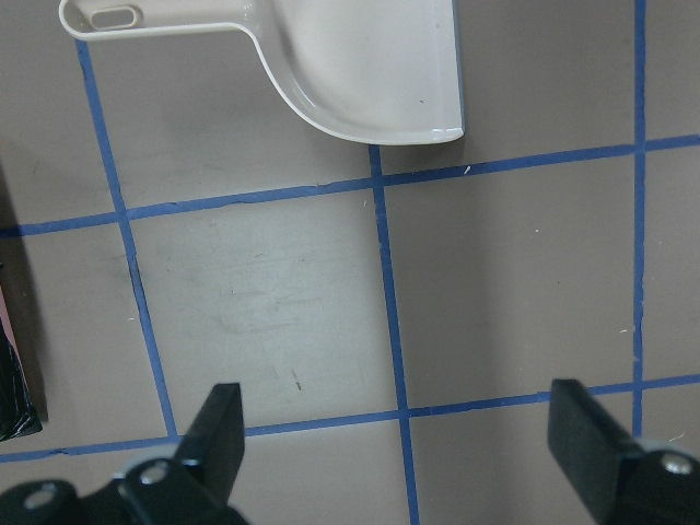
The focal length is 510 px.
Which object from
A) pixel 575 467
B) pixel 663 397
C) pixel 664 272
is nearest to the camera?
pixel 575 467

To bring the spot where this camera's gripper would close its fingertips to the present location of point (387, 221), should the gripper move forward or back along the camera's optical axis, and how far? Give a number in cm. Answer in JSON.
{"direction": "forward", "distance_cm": 31.4}

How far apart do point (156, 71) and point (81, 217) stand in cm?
15.0

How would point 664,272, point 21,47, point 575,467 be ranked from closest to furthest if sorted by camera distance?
point 575,467 → point 21,47 → point 664,272

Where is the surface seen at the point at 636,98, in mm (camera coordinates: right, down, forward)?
(243, -142, 448)

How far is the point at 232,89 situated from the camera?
0.445 metres

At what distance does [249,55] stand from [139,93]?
103 mm

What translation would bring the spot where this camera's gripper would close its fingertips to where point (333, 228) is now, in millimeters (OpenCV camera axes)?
(-35, -69, 315)

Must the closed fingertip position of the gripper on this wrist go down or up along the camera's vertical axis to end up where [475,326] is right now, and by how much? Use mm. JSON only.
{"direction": "down", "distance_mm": 25}

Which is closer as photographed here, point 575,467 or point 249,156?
point 575,467

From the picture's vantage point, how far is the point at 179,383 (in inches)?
20.16

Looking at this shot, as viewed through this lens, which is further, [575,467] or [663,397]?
[663,397]

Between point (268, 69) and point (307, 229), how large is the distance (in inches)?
5.77

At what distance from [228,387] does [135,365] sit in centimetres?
42.1

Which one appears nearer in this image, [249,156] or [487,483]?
[249,156]

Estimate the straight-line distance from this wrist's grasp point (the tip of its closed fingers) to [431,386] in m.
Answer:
0.370

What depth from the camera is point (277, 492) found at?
544mm

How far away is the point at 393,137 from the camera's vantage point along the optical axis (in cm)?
44.9

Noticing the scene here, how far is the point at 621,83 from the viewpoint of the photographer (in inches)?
17.50

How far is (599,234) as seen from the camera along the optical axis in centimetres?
47.7

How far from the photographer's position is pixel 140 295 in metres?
0.490

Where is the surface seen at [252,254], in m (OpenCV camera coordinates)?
(-0.100, -0.006, 0.480)

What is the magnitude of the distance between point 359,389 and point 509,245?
204 mm

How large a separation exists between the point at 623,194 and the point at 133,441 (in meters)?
0.539

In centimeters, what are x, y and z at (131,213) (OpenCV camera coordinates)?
(-20.9, -4.4, 47.0)

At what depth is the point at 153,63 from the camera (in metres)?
0.439

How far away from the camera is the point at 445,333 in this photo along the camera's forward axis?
500 mm
